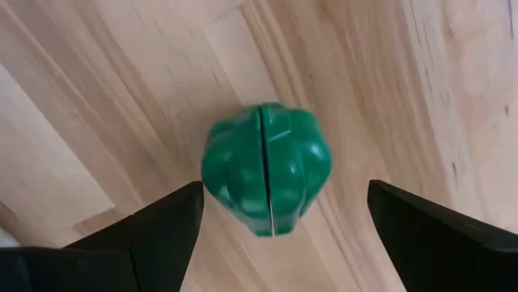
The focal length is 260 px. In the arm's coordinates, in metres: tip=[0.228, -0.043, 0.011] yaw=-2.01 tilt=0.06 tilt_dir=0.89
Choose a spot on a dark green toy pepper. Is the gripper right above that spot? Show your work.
Dark green toy pepper: pixel (266, 167)
Going straight down, the gripper lands at: (289, 191)
Error right in the picture ≈ -0.009 m
Error up in the picture ≈ 0.017 m
Picture right, in the arm's axes = (cos(yaw), sin(yaw)) = (cos(-2.01), sin(-2.01)) = (-0.425, -0.905)
Picture up, in the arm's axes = (-sin(yaw), cos(yaw)) = (0.905, -0.425)
Move = error right × picture right + error up × picture up = -0.009 × (-0.425, -0.905) + 0.017 × (0.905, -0.425) = (0.019, 0.001) m
Target = tip + move = (0.228, -0.043) + (0.019, 0.001) = (0.247, -0.042) m
Distance to move = √(0.019² + 0.001²) = 0.019 m
Lined up (within 0.02 m)? 0.019 < 0.02, so yes
